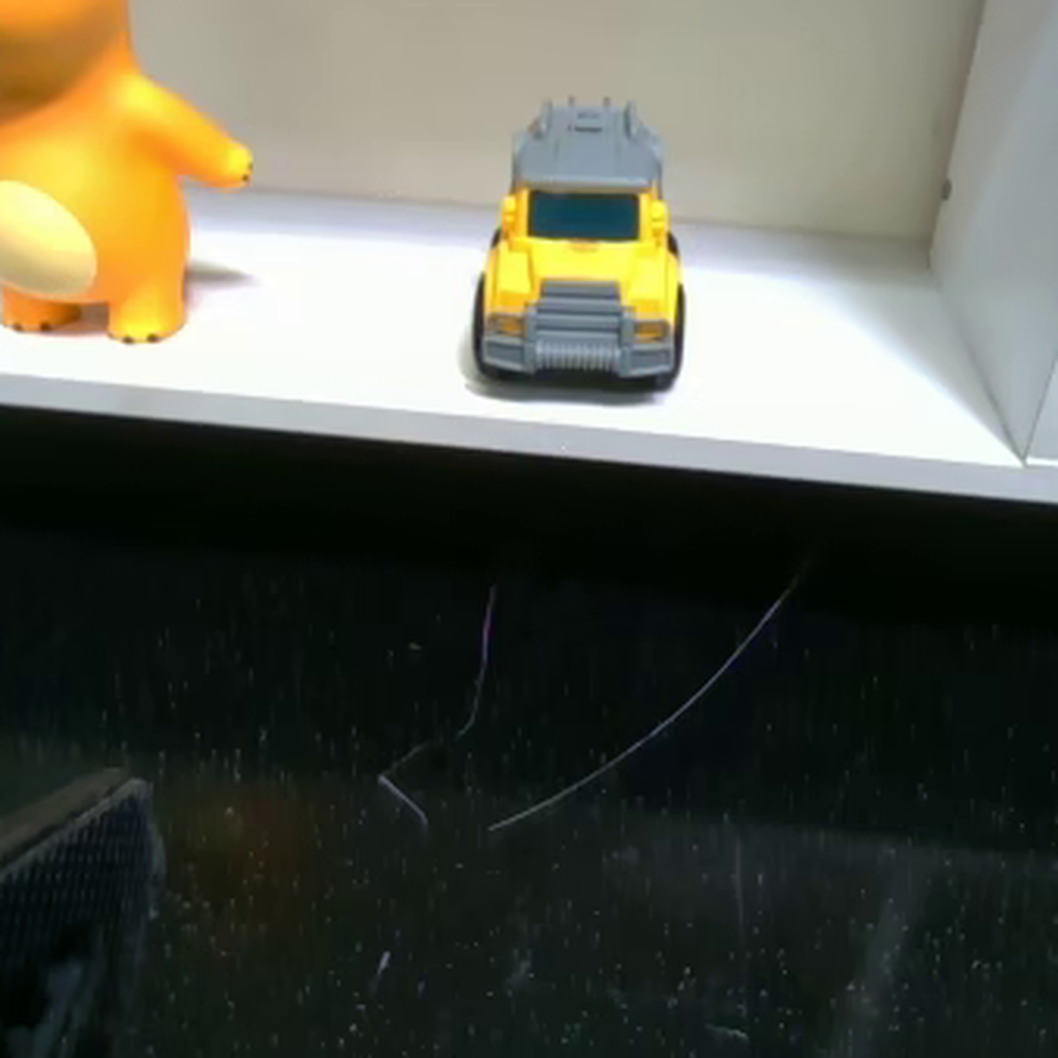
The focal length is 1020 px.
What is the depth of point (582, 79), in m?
0.425
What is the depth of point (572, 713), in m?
0.331
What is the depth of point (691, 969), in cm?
25.6
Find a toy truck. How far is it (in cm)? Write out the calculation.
Pixel: (578, 316)
Edge pixels: (493, 237), (674, 248)
Size in the image = √((674 − 493)² + (248 − 237)²) = 181 px
Real size ≈ 5.3 cm
Depth = focal length × real size ÷ size in the image = 1020 × 5.3 ÷ 181 = 29.9 cm
